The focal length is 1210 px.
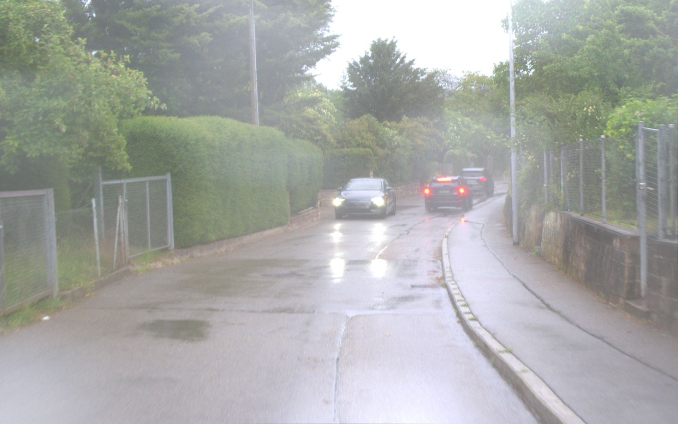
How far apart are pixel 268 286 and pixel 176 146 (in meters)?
7.53

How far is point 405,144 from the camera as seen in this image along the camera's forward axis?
59498 millimetres

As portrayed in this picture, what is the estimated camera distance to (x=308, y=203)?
39.1 metres

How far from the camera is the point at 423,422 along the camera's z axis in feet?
25.4

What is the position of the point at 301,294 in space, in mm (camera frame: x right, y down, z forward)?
(-464, 1112, 15715)

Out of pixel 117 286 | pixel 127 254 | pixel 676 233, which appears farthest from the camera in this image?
pixel 127 254

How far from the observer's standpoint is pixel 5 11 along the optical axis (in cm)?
1739

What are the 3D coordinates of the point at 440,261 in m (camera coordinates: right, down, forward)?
(1.82, 0.94, 21.13)

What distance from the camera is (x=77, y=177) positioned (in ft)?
68.9

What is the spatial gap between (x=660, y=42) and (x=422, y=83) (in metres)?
45.0

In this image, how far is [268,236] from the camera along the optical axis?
28923 millimetres

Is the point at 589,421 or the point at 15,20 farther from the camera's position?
the point at 15,20

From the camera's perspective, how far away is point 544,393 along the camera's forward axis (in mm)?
8271

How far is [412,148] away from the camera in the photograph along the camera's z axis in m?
62.4

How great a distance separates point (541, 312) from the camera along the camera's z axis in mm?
12877

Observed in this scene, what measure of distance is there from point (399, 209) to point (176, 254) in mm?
23064

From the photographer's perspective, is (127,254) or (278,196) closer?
(127,254)

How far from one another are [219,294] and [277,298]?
808mm

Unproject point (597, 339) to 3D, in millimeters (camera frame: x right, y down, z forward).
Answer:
(2347, 1179, 10904)

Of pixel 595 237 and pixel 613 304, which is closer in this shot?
pixel 613 304

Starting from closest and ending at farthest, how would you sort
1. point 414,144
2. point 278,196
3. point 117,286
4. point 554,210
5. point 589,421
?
point 589,421 < point 117,286 < point 554,210 < point 278,196 < point 414,144

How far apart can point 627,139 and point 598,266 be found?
280 centimetres

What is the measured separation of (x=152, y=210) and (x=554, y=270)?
9455 millimetres
